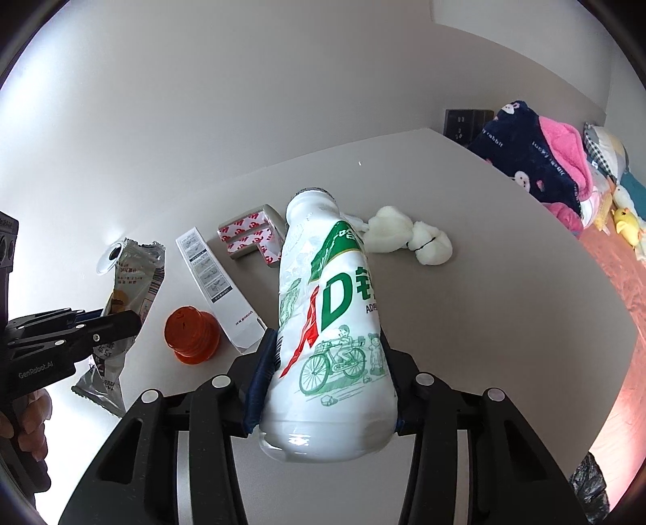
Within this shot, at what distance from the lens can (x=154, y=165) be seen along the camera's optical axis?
255 mm

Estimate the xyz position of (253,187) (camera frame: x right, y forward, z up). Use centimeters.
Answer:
(-9.2, 30.7, 11.2)

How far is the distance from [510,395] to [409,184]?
24.7cm

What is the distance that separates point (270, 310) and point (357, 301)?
12.6 cm

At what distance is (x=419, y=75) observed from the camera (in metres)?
0.294

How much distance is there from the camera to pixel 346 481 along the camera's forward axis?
0.112 meters

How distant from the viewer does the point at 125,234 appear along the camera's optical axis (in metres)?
0.297

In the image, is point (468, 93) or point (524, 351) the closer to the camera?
point (524, 351)

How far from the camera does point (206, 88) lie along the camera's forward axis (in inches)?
8.52

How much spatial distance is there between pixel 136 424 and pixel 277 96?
351 mm

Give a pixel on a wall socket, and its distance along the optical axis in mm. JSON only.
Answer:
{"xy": [464, 121], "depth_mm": 386}

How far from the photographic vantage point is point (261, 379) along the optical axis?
0.084 meters

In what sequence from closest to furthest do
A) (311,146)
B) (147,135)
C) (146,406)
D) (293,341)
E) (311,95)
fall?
(146,406) → (293,341) → (147,135) → (311,95) → (311,146)

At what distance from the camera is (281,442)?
0.068 meters

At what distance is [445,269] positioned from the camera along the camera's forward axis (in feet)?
0.642

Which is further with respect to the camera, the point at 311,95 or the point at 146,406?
the point at 311,95

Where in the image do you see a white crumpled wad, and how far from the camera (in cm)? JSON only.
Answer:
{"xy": [408, 238], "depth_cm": 19.6}

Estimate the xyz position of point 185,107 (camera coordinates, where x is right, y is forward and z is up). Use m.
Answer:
(-0.171, 0.221, 0.204)

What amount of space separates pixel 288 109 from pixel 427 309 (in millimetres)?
300

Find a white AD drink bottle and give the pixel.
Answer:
(331, 323)
